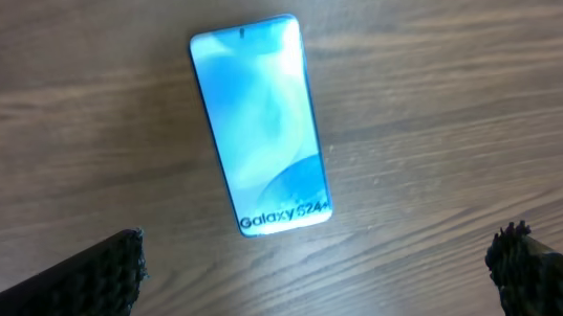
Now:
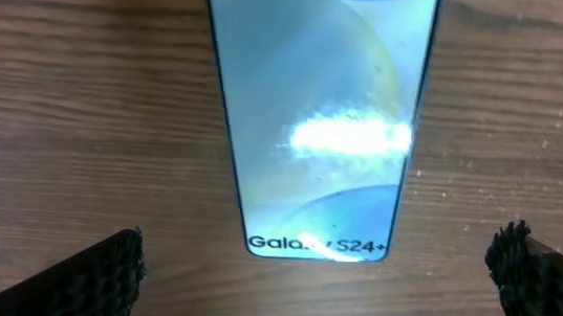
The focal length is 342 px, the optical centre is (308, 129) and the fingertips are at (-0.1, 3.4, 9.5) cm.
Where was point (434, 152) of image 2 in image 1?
[334, 132]
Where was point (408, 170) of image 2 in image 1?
[322, 146]
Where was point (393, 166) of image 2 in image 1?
[312, 141]
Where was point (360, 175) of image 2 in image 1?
[295, 153]
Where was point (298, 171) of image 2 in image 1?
[259, 157]
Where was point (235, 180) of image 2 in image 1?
[223, 176]
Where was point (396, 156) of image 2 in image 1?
[311, 135]
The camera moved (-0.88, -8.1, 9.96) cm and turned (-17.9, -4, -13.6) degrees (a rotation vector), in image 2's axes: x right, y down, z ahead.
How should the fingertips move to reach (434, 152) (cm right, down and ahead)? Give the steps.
In image 1: (334, 132)
Lens distortion: small
Without the rotation = (334, 132) rotated by (17.9, 4, 13.6) degrees = (372, 32)
Shift in y = 32 - 152 = -120 px
Pixels from centre = 32 - 129 = -97 px
Depth = (focal length · move down - pixels from centre · move ahead) / shift = (342 · (-8.1) - (-97) · 9.96) / (-120) = (-2770.2 - (-966.12)) / (-120) = -1804.08 / (-120) = 15.0 cm
Right of the camera = (x - centre x) · depth / focal length = (434 - 308) · 15.0 / 342 = 5.5 cm
Down from the camera = (y - centre y) · depth / focal length = (152 - 129) · 15.0 / 342 = 1.0 cm
From the fingertips = (right, down, depth) - fingertips = (5.5, 1.0, 15.0) - (-0.1, 3.4, 9.5) = (5.6, -2.4, 5.5) cm
Between the fingers? no
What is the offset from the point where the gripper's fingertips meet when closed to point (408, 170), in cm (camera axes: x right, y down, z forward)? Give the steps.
In image 1: (322, 146)
Lens distortion: small
Without the rotation = (322, 146) rotated by (17.9, 4, 13.6) degrees = (355, 44)
Shift in y = 44 - 170 = -126 px
Pixels from centre = 44 - 129 = -85 px
Depth = (focal length · move down - pixels from centre · move ahead) / shift = (342 · (-8.1) - (-85) · 9.96) / (-126) = (-2770.2 - (-846.6)) / (-126) = -1923.6 / (-126) = 15.3 cm
Right of the camera = (x - centre x) · depth / focal length = (408 - 308) · 15.3 / 342 = 4.5 cm
Down from the camera = (y - centre y) · depth / focal length = (170 - 129) · 15.3 / 342 = 1.8 cm
From the fingertips = (right, down, depth) - fingertips = (4.5, 1.8, 15.3) - (-0.1, 3.4, 9.5) = (4.6, -1.6, 5.8) cm
Between the fingers? no
